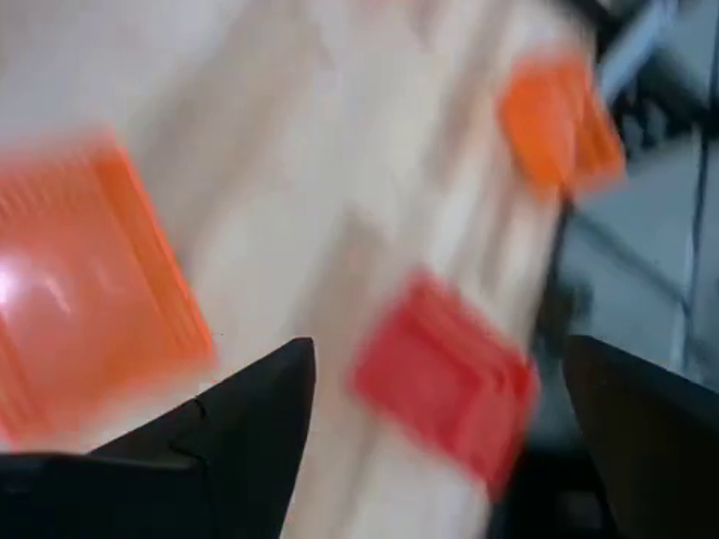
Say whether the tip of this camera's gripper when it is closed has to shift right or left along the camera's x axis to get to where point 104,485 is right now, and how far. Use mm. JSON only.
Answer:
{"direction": "left", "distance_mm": 40}

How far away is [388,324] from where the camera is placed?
1.442 feet

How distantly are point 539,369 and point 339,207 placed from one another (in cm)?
27.4

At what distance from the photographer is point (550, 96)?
58.6 cm

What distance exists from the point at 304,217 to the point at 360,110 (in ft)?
0.44

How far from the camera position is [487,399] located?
0.46m

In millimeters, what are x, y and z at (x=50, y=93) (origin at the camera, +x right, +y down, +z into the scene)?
(-223, -127, 367)

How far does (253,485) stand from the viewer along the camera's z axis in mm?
74

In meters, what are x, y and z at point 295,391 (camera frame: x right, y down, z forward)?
(-0.012, 0.023, 0.090)

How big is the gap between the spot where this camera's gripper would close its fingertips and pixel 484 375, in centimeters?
37.6

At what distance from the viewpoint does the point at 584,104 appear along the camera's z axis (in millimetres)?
576

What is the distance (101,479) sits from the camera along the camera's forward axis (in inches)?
1.69

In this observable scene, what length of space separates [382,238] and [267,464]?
39.0 centimetres

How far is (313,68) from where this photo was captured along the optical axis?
0.47 meters

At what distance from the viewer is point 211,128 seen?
1.359ft

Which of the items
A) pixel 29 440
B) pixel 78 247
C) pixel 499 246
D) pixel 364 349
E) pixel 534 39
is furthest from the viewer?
pixel 534 39

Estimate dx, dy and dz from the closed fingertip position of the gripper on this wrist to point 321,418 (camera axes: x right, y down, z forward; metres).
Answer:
(-0.049, 0.102, 0.292)

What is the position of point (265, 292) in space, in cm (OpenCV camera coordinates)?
(-7.6, 1.9, 40.3)

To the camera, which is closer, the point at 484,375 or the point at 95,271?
the point at 95,271

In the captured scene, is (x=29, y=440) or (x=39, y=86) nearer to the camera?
(x=29, y=440)

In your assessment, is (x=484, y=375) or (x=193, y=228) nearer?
(x=193, y=228)

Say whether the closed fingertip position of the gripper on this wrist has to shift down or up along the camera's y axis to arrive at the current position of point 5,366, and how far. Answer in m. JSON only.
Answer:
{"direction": "down", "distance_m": 0.039}

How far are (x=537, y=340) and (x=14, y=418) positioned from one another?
450 millimetres

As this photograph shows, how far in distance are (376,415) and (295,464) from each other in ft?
1.12

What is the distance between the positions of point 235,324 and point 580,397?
325mm

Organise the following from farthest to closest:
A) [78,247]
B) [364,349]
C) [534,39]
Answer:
[534,39], [364,349], [78,247]

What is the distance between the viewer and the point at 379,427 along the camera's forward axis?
0.42 meters
